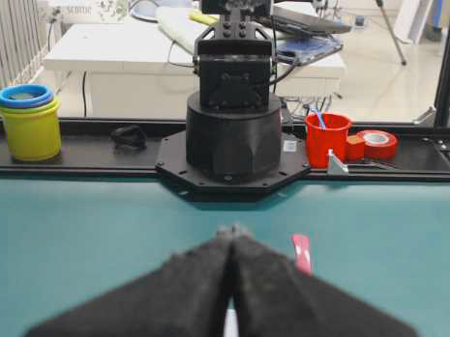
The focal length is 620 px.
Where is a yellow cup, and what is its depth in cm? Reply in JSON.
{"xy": [28, 126], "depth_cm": 82.4}
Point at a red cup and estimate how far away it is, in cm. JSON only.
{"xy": [327, 136], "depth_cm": 83.8}
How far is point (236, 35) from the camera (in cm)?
73.4
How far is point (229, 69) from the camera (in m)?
0.71
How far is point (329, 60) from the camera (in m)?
1.41
